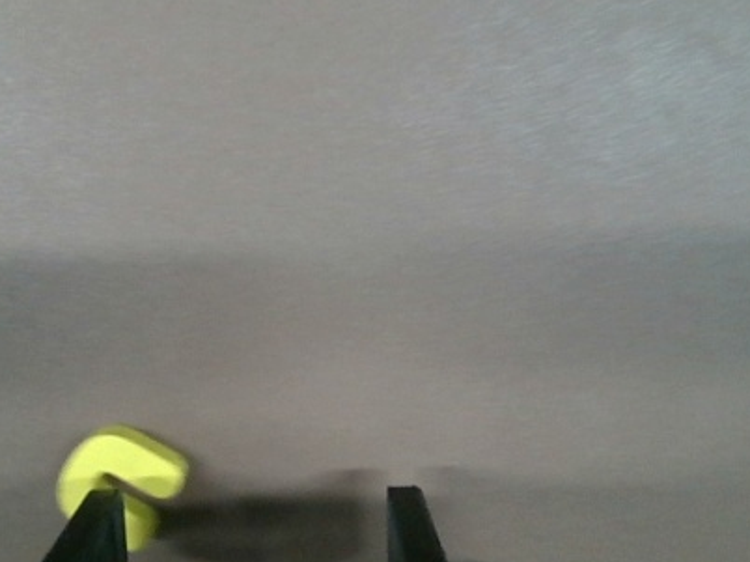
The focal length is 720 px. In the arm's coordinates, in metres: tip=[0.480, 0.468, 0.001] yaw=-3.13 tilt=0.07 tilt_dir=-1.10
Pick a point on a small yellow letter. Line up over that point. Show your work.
Small yellow letter: at (125, 471)
Going straight down, the gripper lands at: (257, 504)
Error right in the picture ≈ -0.029 m
Error up in the picture ≈ 0.011 m
Picture right, in the arm's axes = (cos(yaw), sin(yaw)) = (cos(-3.13), sin(-3.13)) = (-1.000, -0.012)
Picture up, in the arm's axes = (-sin(yaw), cos(yaw)) = (0.012, -1.000)
Move = error right × picture right + error up × picture up = -0.029 × (-1.000, -0.012) + 0.011 × (0.012, -1.000) = (0.029, -0.011) m
New position = tip + move = (0.480, 0.468) + (0.029, -0.011) = (0.509, 0.457) m
Length of the move = √(0.029² + (-0.011)²) = 0.031 m
Lined up already (within 0.02 m)? 0.031 ≥ 0.02, so no
